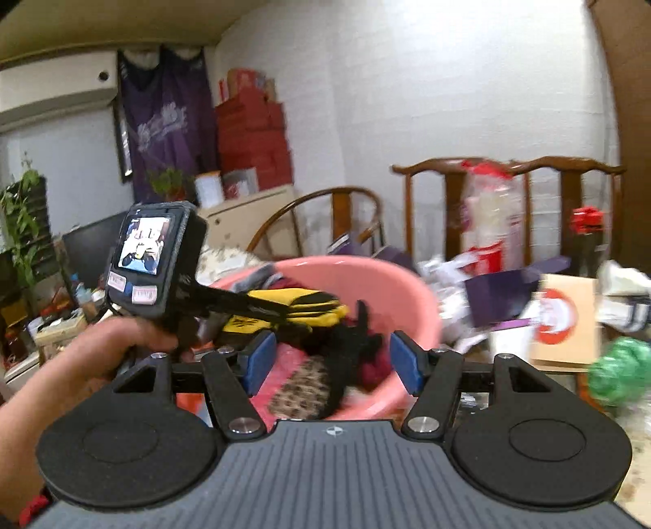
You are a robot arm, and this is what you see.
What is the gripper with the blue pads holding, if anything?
The gripper isn't holding anything between its blue pads.
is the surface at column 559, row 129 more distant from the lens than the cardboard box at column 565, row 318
yes
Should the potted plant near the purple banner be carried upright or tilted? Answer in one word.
Upright
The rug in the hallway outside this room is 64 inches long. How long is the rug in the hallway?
The hallway rug is 64 inches long.
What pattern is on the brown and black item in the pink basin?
Leopard-like spots
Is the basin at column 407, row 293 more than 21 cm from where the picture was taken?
yes
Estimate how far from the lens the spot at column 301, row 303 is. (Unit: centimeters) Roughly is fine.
30
